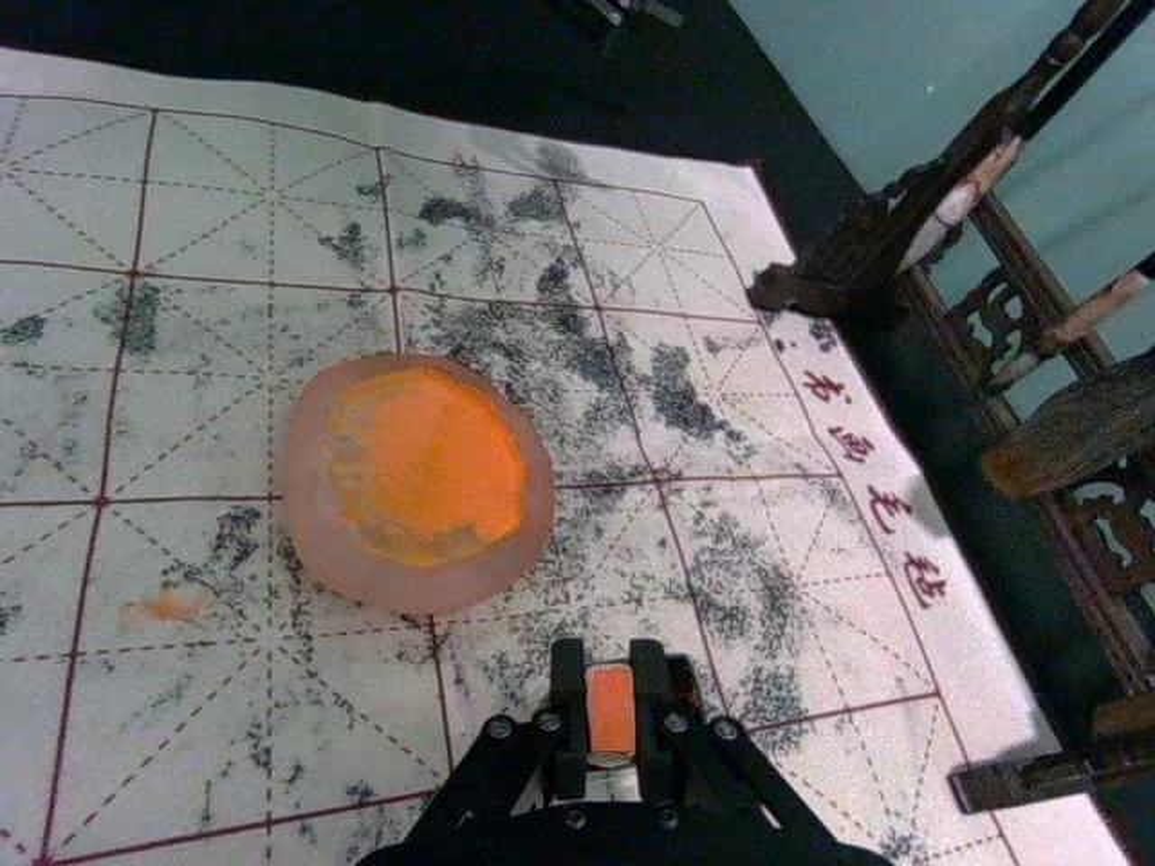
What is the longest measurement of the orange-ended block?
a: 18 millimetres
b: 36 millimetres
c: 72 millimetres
a
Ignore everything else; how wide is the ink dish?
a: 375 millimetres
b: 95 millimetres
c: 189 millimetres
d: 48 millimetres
b
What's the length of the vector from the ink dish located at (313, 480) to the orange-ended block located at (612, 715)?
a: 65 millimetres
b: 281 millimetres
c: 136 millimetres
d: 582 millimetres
c
